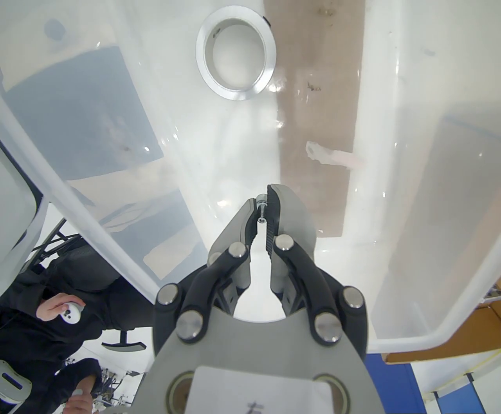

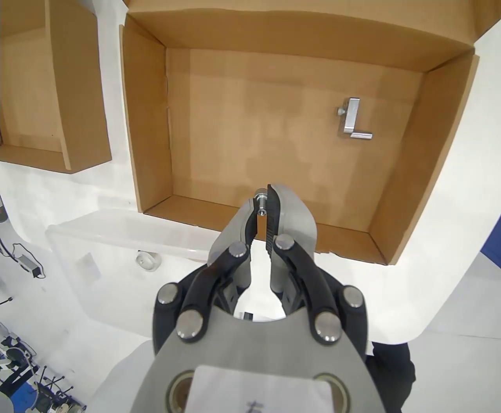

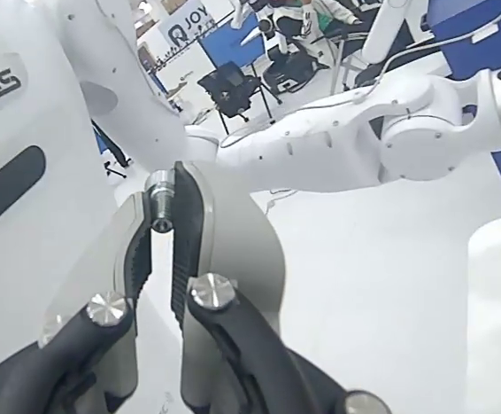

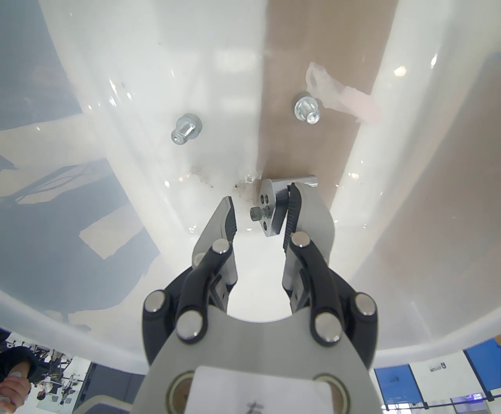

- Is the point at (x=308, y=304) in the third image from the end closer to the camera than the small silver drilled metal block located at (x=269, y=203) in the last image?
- Yes.
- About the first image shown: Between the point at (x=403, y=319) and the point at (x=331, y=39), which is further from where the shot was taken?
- The point at (x=403, y=319).
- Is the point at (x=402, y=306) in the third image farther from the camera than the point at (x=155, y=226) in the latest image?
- Yes.
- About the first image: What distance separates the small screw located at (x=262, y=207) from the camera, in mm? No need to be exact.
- Approx. 124 mm.
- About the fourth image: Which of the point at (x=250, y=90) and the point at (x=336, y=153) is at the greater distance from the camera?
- The point at (x=336, y=153).
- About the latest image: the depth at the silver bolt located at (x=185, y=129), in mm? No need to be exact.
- Approx. 98 mm.
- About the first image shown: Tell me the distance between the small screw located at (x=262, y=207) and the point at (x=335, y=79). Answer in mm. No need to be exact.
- Approx. 102 mm.
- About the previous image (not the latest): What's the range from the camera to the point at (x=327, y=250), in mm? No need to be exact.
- Approx. 2364 mm.
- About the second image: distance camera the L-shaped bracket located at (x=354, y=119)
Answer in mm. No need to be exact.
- Approx. 200 mm.
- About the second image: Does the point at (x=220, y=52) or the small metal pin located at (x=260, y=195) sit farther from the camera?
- The point at (x=220, y=52).
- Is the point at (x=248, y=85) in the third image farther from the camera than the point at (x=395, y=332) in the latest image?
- Yes.
